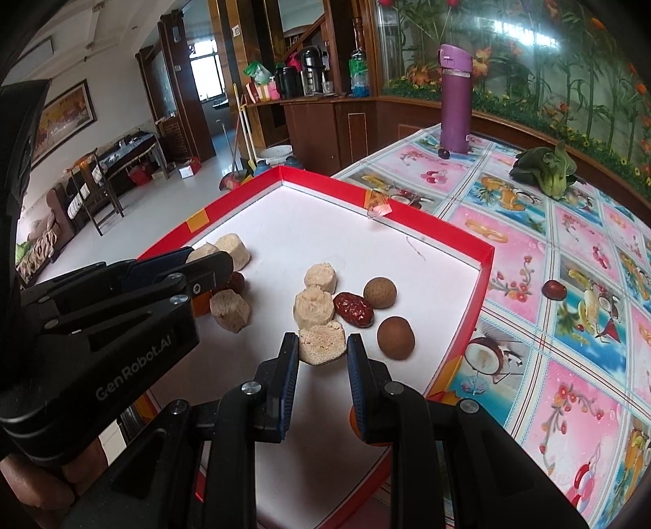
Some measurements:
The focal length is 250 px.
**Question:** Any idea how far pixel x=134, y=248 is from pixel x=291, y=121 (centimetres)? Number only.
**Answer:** 162.7

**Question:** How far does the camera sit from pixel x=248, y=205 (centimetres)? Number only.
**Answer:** 28.0

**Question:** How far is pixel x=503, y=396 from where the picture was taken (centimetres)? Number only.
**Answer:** 11.9

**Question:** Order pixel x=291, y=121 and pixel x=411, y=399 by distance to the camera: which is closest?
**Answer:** pixel x=411, y=399

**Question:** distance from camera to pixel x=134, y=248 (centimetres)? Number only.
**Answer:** 168.8

